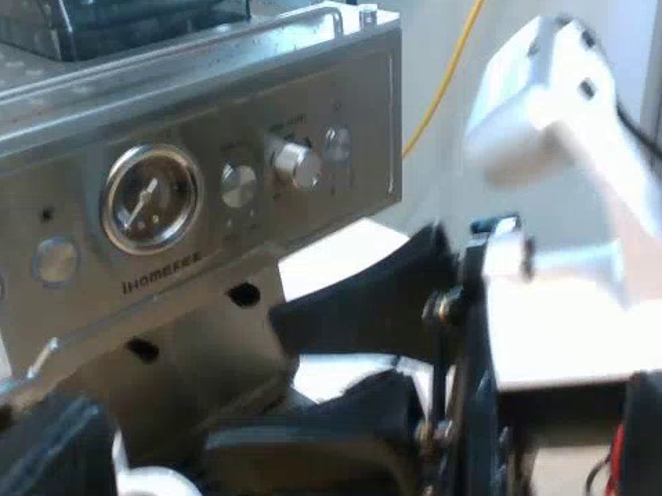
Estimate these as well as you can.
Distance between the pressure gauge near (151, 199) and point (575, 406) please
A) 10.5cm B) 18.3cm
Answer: B
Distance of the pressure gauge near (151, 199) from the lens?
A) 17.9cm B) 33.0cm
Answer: B
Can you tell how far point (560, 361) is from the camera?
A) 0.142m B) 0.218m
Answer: B
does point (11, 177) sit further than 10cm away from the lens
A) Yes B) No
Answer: A
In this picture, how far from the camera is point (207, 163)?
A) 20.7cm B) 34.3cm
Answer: B
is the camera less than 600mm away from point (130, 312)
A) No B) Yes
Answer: B
